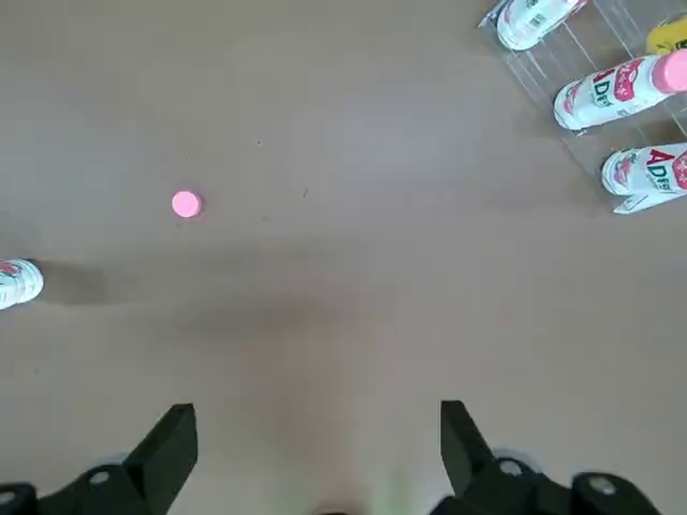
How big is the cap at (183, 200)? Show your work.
True size ≈ 4.3 cm
Opposite edges: (176, 193), (196, 214)
Size in pixels = √((196 - 176)² + (214 - 193)²) = 29 px
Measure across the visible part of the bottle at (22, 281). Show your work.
True size ≈ 6.7 cm
Opposite edges: (22, 259), (22, 303)
Size in pixels = 303 - 259 = 44 px
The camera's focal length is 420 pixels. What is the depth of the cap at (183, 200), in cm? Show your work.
Distance from the camera = focal length × true size / size in pixels = 420 × 4.3 / 29 = 62.3 cm
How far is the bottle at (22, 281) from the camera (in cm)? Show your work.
Distance from the camera = focal length × true size / size in pixels = 420 × 6.7 / 44 = 64.0 cm
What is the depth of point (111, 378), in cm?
67.0
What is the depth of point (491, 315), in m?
0.650
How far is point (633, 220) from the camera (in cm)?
62.4
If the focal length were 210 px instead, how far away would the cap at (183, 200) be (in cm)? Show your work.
Distance from the camera = focal length × true size / size in pixels = 210 × 4.3 / 29 = 31.1 cm
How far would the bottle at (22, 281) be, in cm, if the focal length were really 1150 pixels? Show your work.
Distance from the camera = focal length × true size / size in pixels = 1150 × 6.7 / 44 = 175.1 cm
